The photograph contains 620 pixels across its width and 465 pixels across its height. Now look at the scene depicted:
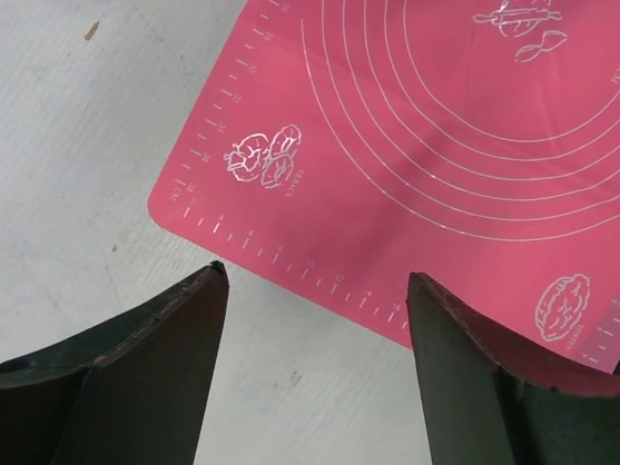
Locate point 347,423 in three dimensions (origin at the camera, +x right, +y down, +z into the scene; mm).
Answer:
(23, 116, 294)

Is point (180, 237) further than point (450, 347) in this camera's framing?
Yes

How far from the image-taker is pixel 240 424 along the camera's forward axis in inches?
11.57

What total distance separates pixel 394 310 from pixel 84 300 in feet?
0.599

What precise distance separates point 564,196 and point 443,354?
0.226 metres

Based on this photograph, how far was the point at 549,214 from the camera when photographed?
28.3cm

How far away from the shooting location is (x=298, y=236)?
28.3 centimetres

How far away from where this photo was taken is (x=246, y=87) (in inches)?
10.84

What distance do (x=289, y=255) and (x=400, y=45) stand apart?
0.137m

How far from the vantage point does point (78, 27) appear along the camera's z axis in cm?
27.2

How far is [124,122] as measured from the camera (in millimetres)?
277

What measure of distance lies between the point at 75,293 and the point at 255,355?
11.1 centimetres

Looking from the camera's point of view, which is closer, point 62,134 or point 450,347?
point 450,347

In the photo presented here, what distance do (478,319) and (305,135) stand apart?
0.641ft

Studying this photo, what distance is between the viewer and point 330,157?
0.279m

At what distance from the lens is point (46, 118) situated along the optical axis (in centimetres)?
27.7

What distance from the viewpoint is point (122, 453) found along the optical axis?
0.267 feet

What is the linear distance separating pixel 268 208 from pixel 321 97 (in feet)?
0.232

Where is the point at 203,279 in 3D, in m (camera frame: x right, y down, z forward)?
(-0.028, 0.013, 0.130)

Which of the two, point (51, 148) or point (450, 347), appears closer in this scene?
point (450, 347)

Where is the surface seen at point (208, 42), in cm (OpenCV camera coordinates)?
(-5.7, -10.7, 27.3)
